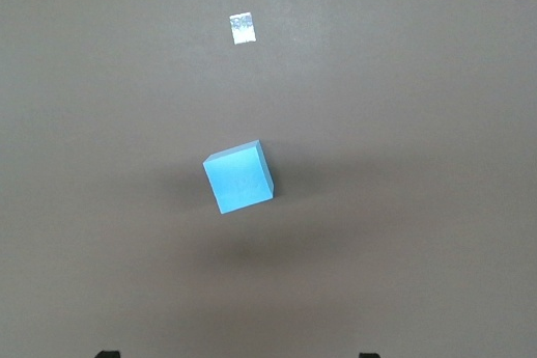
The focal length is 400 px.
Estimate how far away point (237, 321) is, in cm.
54.6
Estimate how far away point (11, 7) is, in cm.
43.7
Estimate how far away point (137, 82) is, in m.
0.458
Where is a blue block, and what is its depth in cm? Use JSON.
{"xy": [236, 170], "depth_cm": 43.4}
